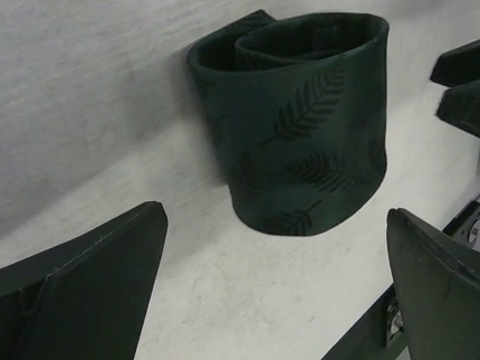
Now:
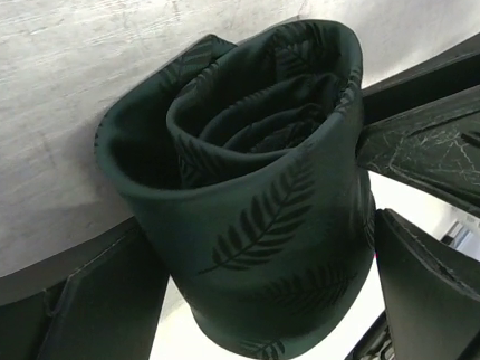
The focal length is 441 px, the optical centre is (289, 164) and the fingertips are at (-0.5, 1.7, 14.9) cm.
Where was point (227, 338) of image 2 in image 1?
[265, 214]
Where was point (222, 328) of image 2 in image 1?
[263, 202]
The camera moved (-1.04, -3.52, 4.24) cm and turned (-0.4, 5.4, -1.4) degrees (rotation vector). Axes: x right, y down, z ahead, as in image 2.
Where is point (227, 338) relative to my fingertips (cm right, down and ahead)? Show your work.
Same point in image 1: (265, 214)
Lens distortion: small
Without the rotation = (265, 214) rotated by (0.4, -5.4, 1.4) degrees = (222, 210)
Disparity in y = 210 - 338 = -128 px
Pixels from centre = 210 - 164 = 46 px
Depth = (focal length * move down - pixels from centre * move ahead) / disparity = (441 * (-3.52) - 46 * 4.24) / (-128) = (-1552.32 - 195.04) / (-128) = -1747.36 / (-128) = 13.7 cm
Right of the camera = (x - centre x) * depth / focal length = (227 - 289) * 13.7 / 441 = -1.9 cm
Down from the camera = (y - centre y) * depth / focal length = (338 - 164) * 13.7 / 441 = 5.4 cm
Offset = (right, down, depth) - fingertips = (-1.9, 5.4, 13.7) - (-0.5, 1.7, 14.9) = (-1.4, 3.7, -1.2) cm
Between the fingers? maybe
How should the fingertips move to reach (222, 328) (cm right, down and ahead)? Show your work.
Same point in image 1: (263, 202)
Lens distortion: small
Without the rotation = (263, 202) rotated by (0.4, -5.4, 1.4) degrees = (220, 198)
Disparity in y = 198 - 328 = -130 px
Pixels from centre = 198 - 164 = 34 px
Depth = (focal length * move down - pixels from centre * move ahead) / disparity = (441 * (-3.52) - 34 * 4.24) / (-130) = (-1552.32 - 144.16) / (-130) = -1696.48 / (-130) = 13.0 cm
Right of the camera = (x - centre x) * depth / focal length = (222 - 289) * 13.0 / 441 = -2.0 cm
Down from the camera = (y - centre y) * depth / focal length = (328 - 164) * 13.0 / 441 = 4.8 cm
Offset = (right, down, depth) - fingertips = (-2.0, 4.8, 13.0) - (-0.5, 1.7, 14.9) = (-1.5, 3.1, -1.9) cm
Between the fingers? maybe
